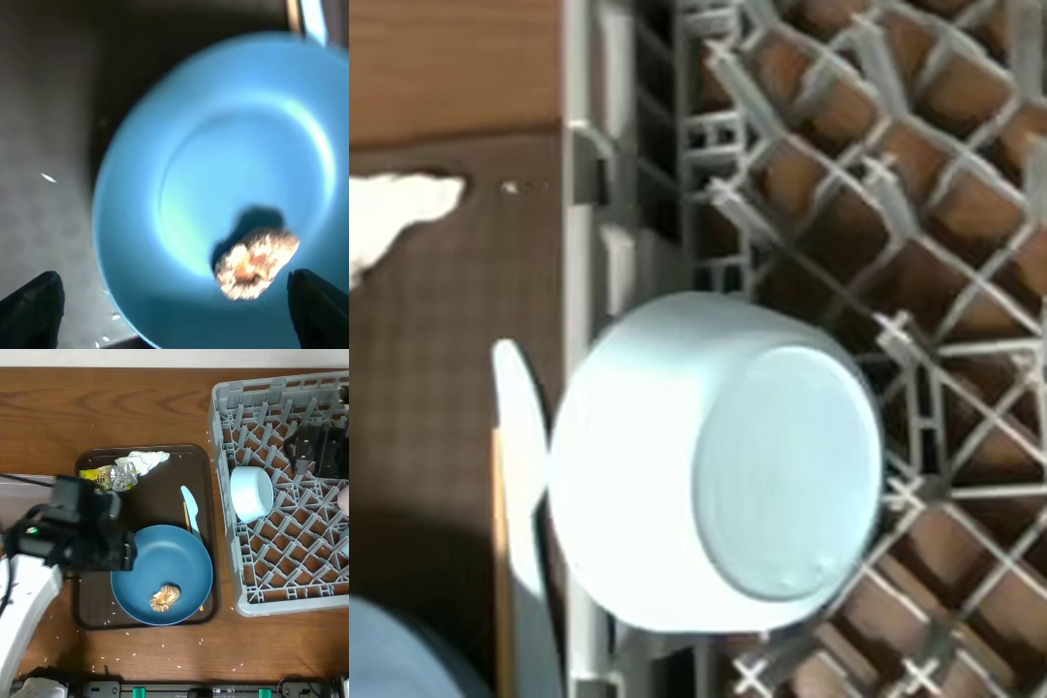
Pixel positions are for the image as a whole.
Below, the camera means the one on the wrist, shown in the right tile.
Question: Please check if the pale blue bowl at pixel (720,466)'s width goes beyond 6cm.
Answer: yes

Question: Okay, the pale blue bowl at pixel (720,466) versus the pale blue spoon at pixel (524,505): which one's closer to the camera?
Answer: the pale blue bowl

